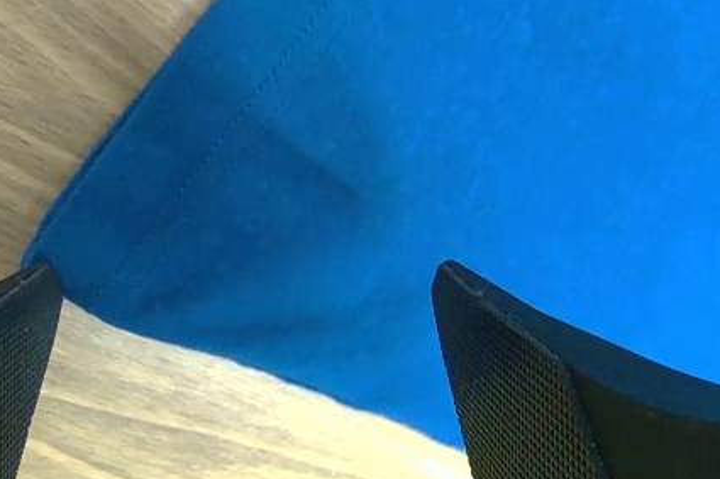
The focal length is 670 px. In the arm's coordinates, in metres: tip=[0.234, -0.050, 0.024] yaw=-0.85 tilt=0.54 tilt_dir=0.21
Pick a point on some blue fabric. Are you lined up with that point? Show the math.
Blue fabric: at (507, 51)
Where the gripper would land: (226, 252)
Offset right in the picture: about 0.070 m
Offset up in the picture: about 0.045 m
Picture right, in the arm's axes = (cos(yaw), sin(yaw)) = (cos(-0.85), sin(-0.85)) = (0.660, -0.751)
Picture up, in the arm's axes = (-sin(yaw), cos(yaw)) = (0.751, 0.660)
Move = offset right * picture right + offset up * picture up = 0.070 * (0.660, -0.751) + 0.045 * (0.751, 0.660) = (0.080, -0.023) m
Goal = tip + move = (0.234, -0.050) + (0.080, -0.023) = (0.314, -0.073) m
Length of the move = sqrt(0.080^2 + (-0.023)^2) = 0.083 m
Lined up (within 0.02 m)? 0.083 >= 0.02, so no
